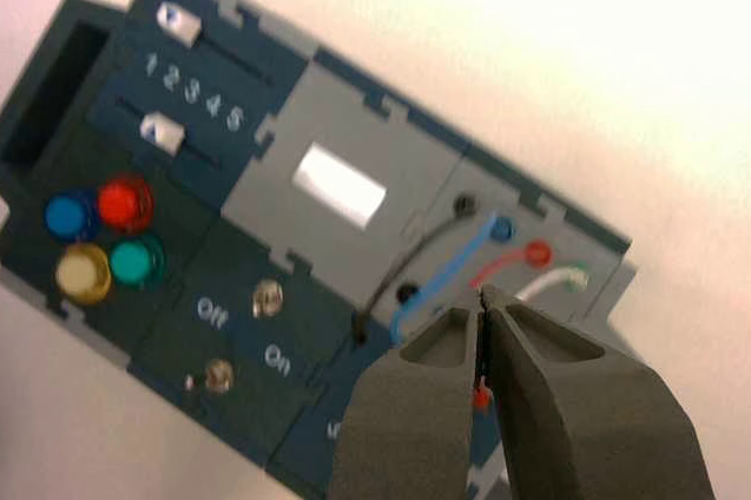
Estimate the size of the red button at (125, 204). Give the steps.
Actual size: about 3.1 cm
Edge pixels: (125, 177), (125, 231)
Apparent size = 231 - 177 = 54 px
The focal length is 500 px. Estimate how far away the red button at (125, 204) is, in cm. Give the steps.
Depth = focal length * actual size / apparent size = 500 * 3.1 / 54 = 28.7 cm
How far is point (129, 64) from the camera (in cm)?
28.4
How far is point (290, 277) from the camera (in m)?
0.277
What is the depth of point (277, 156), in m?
0.277
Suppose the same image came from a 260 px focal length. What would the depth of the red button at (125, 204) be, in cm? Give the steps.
Depth = focal length * actual size / apparent size = 260 * 3.1 / 54 = 14.9 cm
